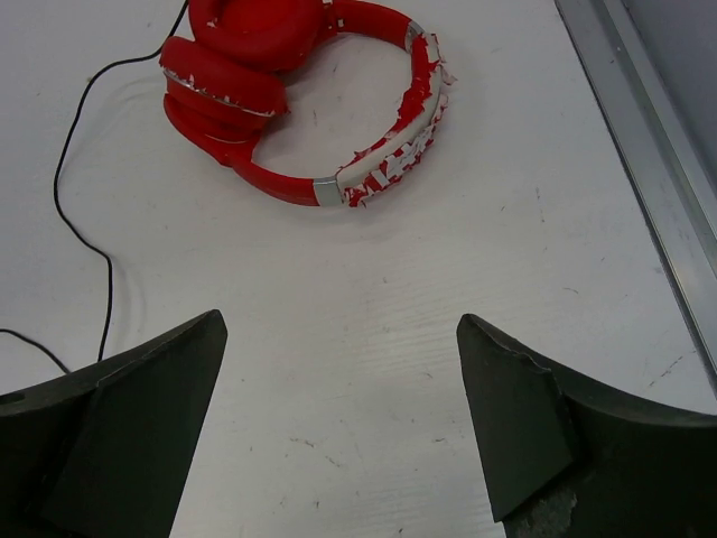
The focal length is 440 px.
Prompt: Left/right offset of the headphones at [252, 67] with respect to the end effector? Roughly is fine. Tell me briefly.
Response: Roughly 0.07 m left.

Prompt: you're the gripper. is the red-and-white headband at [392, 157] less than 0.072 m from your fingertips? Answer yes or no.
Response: no

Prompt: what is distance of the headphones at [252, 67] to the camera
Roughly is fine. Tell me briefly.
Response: 0.30 m, roughly.

